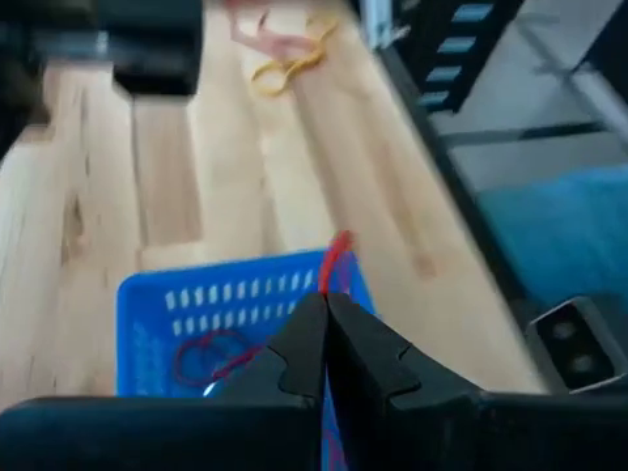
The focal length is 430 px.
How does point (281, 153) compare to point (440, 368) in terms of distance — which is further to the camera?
point (281, 153)

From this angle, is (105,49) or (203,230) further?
(203,230)

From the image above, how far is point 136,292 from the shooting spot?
18.9cm

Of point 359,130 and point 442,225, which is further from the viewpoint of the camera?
point 359,130

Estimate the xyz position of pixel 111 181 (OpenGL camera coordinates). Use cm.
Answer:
(-14.1, 3.8, -28.8)

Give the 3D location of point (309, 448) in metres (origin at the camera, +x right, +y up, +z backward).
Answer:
(0.000, -0.018, -0.037)

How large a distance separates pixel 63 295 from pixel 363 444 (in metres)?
0.23

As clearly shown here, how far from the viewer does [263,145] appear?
1.074ft

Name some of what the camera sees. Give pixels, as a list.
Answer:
- red band [331, 262]

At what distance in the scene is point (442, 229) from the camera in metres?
0.31

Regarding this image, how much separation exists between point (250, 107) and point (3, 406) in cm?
26.3

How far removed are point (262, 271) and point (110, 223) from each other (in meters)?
0.13

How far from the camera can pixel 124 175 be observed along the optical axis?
291 mm

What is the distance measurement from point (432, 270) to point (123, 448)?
26.9cm

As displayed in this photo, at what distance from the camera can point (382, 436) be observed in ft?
0.20

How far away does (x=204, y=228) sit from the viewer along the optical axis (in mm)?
278

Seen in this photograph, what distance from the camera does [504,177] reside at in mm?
1580

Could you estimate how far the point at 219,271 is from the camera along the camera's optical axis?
199mm
